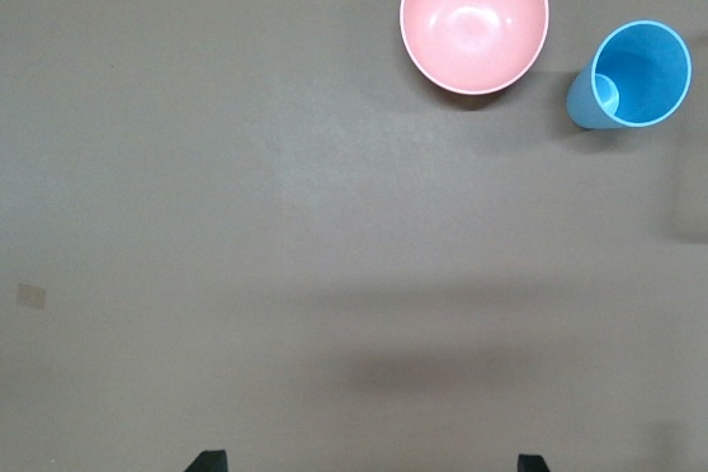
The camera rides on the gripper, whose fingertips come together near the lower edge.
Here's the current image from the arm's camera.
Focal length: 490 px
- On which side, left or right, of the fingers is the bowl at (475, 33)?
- right
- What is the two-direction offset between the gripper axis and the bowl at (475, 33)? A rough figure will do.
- right by 0.08 m, up by 0.27 m
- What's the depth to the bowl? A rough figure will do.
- approximately 0.48 m
